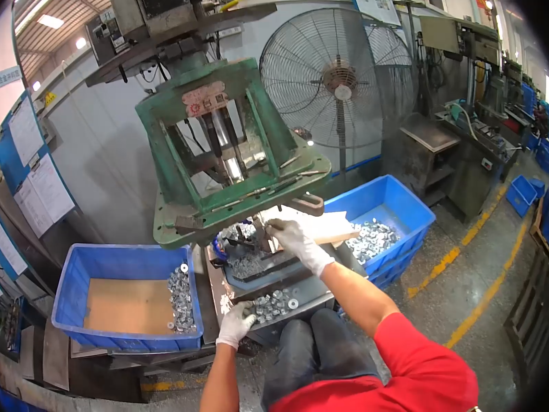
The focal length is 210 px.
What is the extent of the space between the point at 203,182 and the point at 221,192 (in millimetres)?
627

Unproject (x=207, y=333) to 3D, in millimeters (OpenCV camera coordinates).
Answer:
(-183, 360, 493)

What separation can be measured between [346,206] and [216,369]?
35.24 inches

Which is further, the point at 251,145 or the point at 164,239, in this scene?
the point at 251,145

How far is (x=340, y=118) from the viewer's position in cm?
97.4

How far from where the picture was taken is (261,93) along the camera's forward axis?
1.091ft

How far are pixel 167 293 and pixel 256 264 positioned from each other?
47.8 cm

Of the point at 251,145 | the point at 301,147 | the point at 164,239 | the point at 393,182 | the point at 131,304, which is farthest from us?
the point at 393,182

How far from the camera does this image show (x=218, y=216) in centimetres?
36.5

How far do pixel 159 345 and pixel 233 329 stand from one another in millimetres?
309

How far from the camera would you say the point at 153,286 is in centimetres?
75.3

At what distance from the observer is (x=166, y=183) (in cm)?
37.8

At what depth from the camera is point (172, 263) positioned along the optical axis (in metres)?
0.734

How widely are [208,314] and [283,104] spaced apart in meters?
0.965

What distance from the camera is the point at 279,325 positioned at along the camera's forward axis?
0.751 metres

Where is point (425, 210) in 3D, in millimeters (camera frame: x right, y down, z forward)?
(691, 15, 779)

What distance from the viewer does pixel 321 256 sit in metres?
0.445

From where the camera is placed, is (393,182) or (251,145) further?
(393,182)

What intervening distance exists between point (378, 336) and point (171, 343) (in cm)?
57.4

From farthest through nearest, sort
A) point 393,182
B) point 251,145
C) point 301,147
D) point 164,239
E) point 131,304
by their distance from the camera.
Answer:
point 393,182 → point 131,304 → point 251,145 → point 301,147 → point 164,239

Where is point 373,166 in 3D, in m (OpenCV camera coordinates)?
(0.804, -0.319, 1.546)

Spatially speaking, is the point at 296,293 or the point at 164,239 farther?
the point at 296,293

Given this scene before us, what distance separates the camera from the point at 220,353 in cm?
39.4
